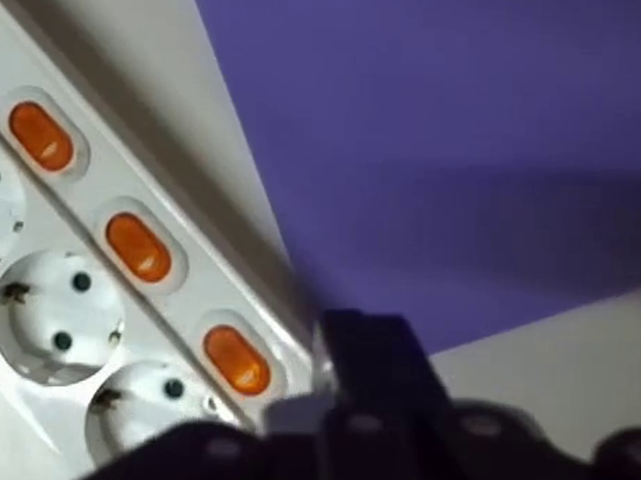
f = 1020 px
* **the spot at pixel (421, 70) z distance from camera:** 314mm.
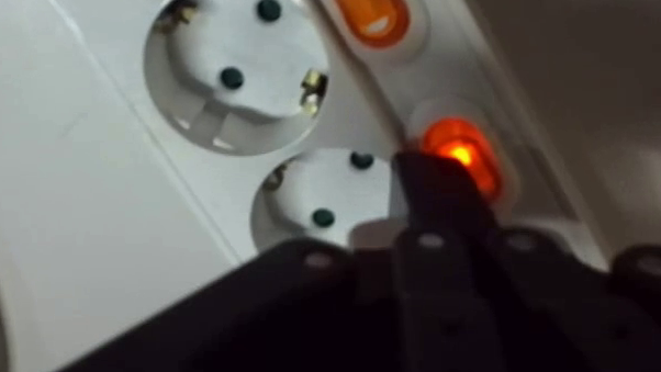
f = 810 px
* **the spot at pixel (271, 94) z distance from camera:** 190mm.
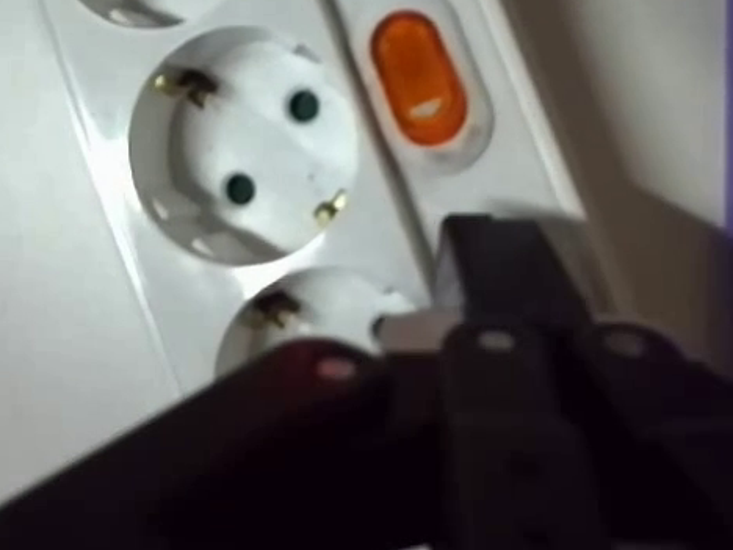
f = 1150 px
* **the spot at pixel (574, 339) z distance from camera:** 135mm.
